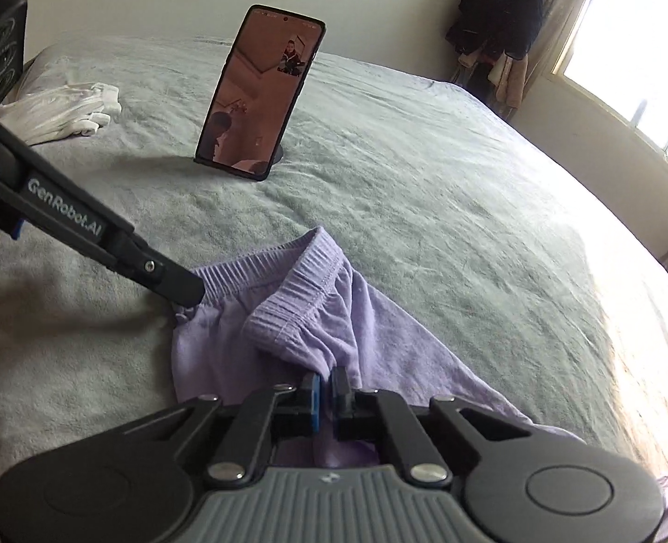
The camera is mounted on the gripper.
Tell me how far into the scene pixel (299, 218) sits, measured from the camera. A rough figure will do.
28 centimeters.
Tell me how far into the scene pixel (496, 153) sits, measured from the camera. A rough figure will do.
75 centimeters.
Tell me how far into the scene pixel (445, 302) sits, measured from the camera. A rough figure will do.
26 centimeters.
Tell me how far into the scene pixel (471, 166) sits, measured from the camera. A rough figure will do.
56 centimeters.
